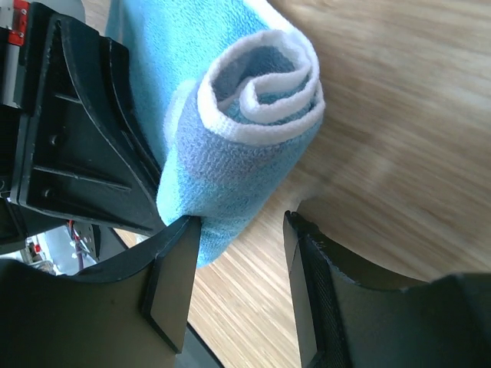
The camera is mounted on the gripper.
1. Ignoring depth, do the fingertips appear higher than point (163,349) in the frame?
yes
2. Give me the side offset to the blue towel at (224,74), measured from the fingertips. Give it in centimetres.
0.5 cm to the left
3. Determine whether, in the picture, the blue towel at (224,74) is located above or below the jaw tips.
above
